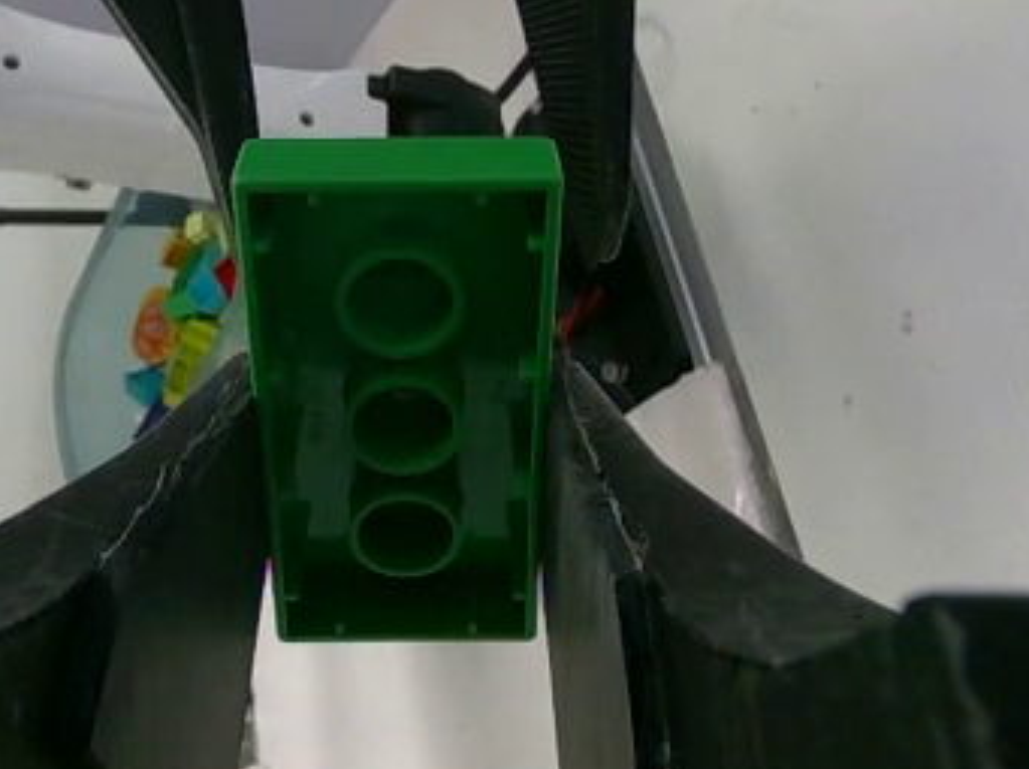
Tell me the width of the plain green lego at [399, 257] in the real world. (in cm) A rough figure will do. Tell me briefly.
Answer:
That'd be about 3 cm.
